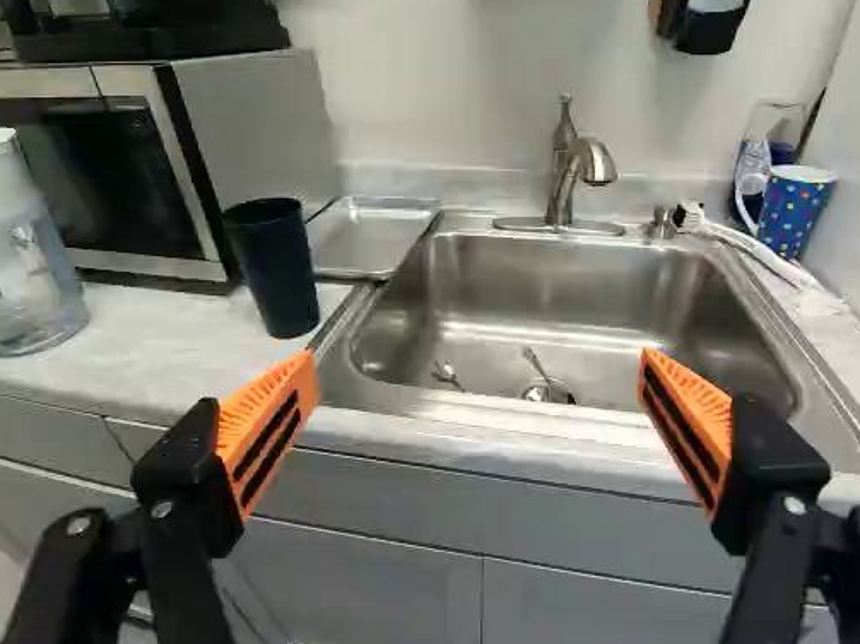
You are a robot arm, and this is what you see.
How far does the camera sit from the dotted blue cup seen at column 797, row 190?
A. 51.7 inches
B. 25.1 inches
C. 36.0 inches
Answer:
B
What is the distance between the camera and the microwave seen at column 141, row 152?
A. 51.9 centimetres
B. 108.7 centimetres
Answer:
A
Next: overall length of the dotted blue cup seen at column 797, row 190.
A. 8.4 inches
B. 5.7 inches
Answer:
B
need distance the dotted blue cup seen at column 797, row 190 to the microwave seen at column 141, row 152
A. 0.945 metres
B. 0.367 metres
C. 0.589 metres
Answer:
A
